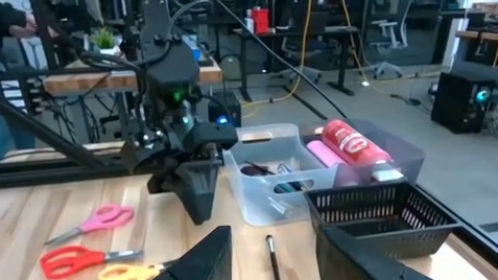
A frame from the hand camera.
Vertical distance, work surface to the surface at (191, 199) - 4.6cm
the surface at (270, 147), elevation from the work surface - 4.0cm
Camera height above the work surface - 28.5cm
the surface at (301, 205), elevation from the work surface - 2.8cm
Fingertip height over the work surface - 21.5cm
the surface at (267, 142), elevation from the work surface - 5.1cm
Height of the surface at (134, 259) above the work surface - 0.0cm
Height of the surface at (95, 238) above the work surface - 0.0cm
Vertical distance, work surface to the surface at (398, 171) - 6.0cm
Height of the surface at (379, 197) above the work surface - 3.3cm
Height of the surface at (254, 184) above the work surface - 6.9cm
